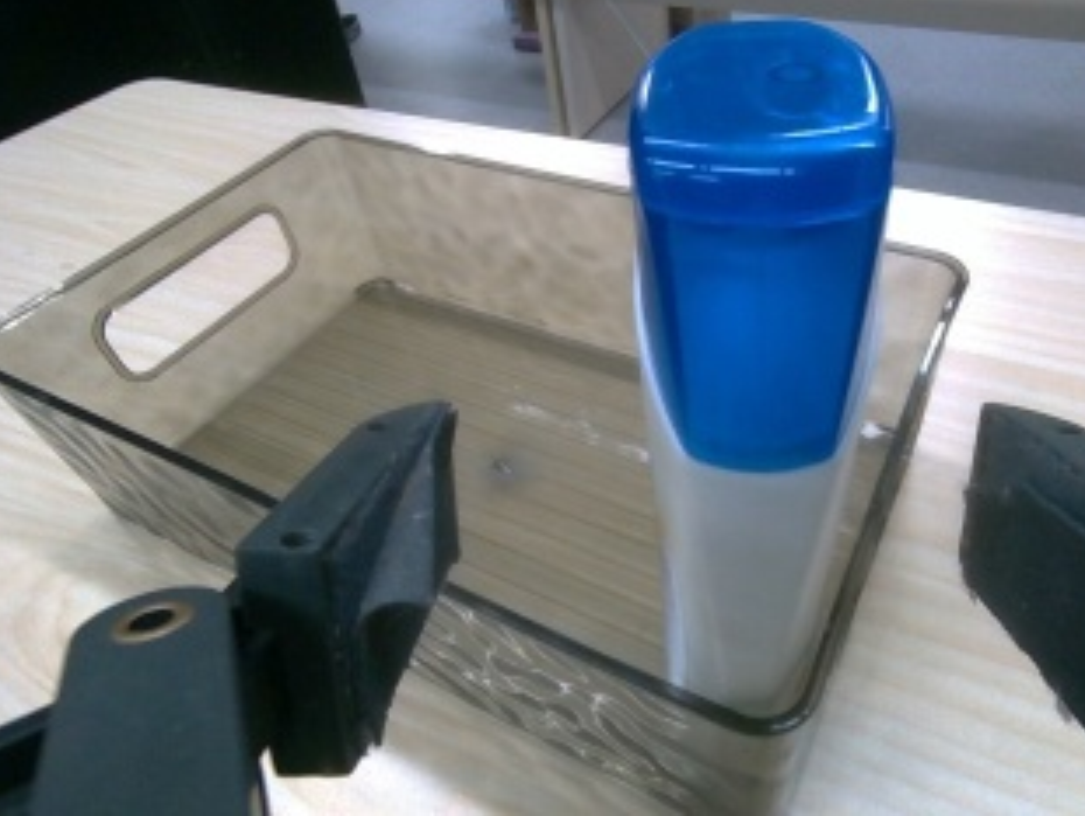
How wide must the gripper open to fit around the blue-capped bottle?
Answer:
roughly 3.0 centimeters
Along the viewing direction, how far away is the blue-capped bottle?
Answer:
roughly 8.8 centimeters
